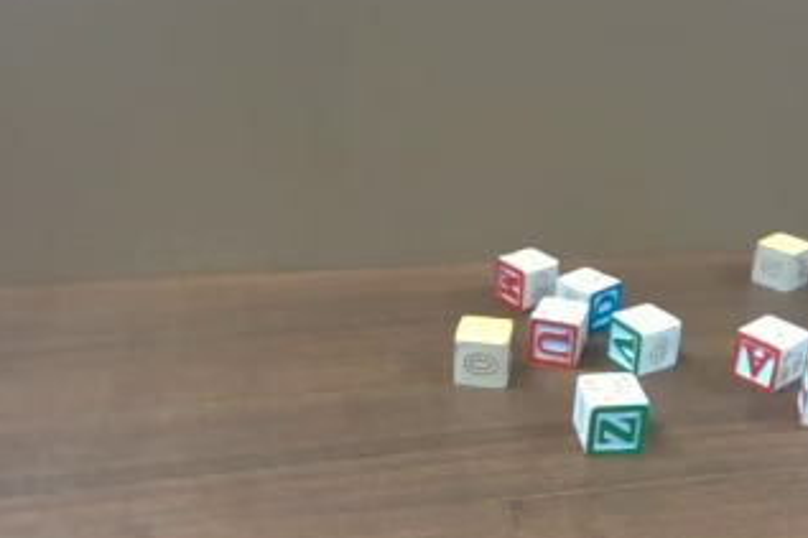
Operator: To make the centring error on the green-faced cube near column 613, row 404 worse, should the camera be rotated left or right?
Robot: left
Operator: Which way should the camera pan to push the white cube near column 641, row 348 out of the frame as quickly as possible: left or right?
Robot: left
